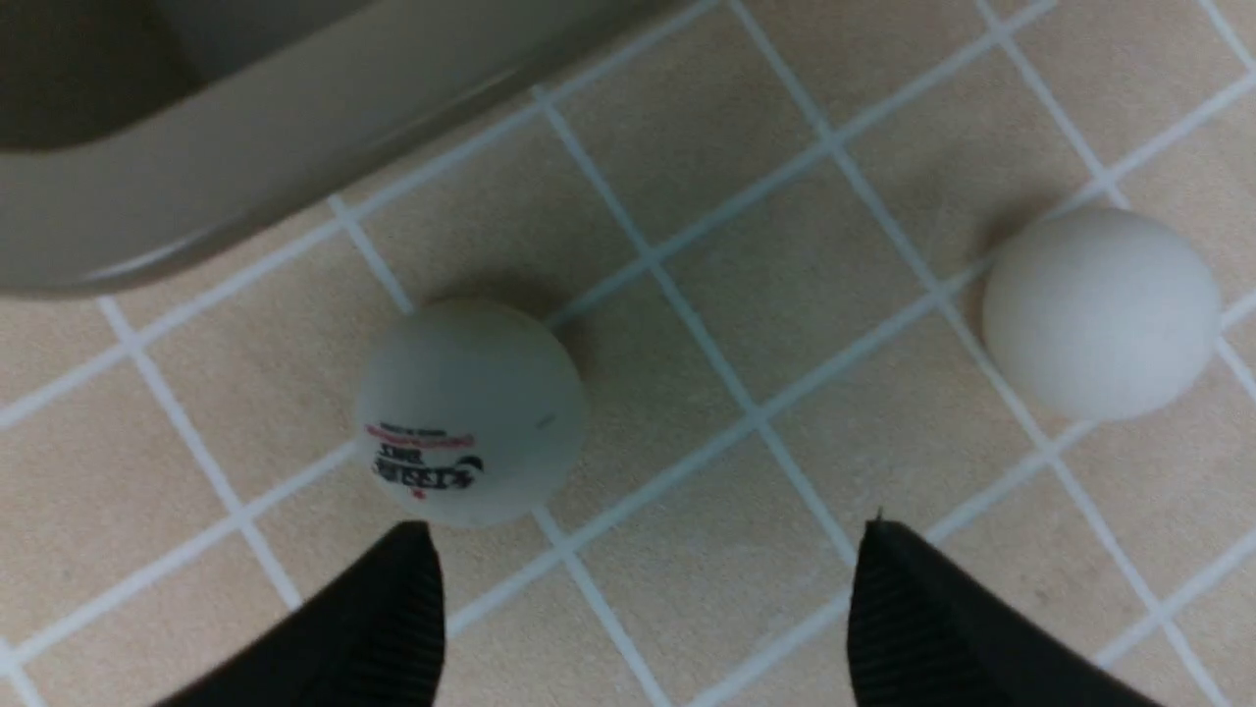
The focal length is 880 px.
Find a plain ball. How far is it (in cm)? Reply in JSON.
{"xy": [1099, 314], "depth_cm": 16.1}
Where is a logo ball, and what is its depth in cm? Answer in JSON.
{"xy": [471, 412], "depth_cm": 13.9}
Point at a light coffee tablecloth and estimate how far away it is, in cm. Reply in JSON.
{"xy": [785, 296], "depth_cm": 18.9}
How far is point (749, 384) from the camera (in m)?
0.185
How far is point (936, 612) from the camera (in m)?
0.091
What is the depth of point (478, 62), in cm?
9.7
